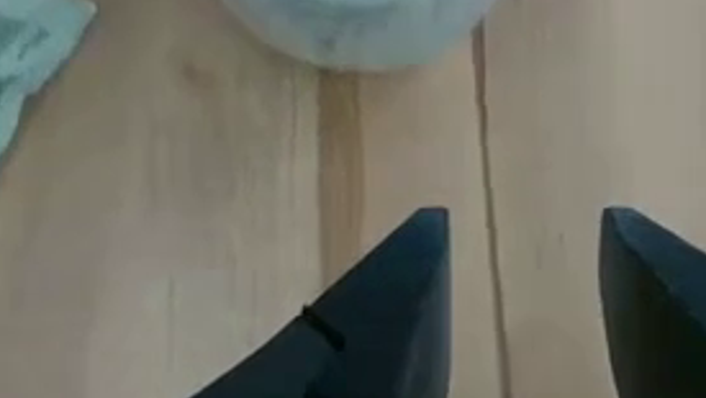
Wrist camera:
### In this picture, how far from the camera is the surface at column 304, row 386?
Roughly 0.065 metres from the viewpoint.

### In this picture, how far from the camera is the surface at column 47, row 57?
Roughly 0.228 metres from the viewpoint.

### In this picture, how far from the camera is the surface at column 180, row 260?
Roughly 0.216 metres from the viewpoint.

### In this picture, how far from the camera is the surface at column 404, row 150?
Roughly 0.225 metres from the viewpoint.

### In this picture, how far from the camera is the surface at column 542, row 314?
Roughly 0.213 metres from the viewpoint.

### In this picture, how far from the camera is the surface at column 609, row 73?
Roughly 0.232 metres from the viewpoint.

